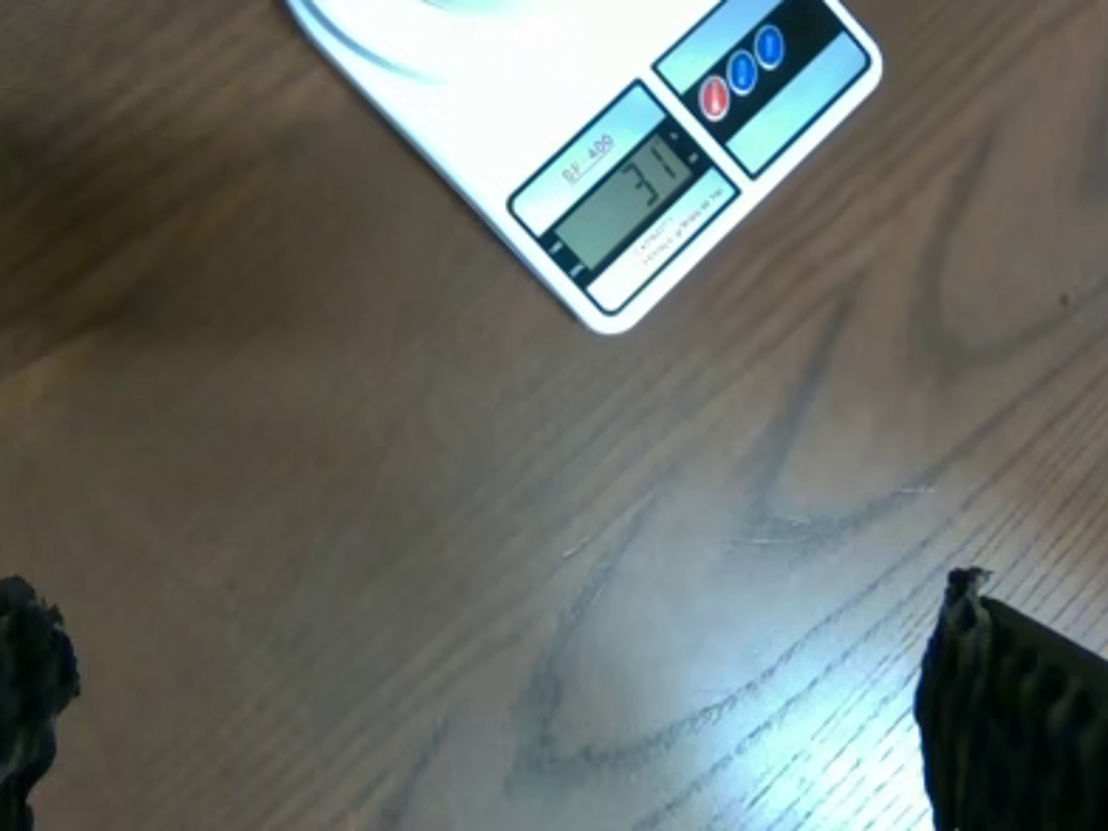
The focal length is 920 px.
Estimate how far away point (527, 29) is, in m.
0.317
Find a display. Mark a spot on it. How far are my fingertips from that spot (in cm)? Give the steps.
Where the fingertips would meet: at (492, 648), depth ≈ 9.5 cm
Display: at (648, 179), depth ≈ 32.7 cm
Forward = object depth - fingertip depth = 32.7 - 9.5 = 23.2 cm
Right of the fingertips ≈ 5.3 cm
Down from the fingertips ≈ -8.5 cm
Distance = √(forward² + right² + down²) = √(23.2² + 5.3² + (-8.5)²) = 25.3 cm
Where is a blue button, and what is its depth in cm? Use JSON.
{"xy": [767, 43], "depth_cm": 33.6}
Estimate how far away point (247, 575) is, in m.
0.320
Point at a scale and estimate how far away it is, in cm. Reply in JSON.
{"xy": [617, 111], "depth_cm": 32.7}
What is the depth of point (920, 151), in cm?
35.5
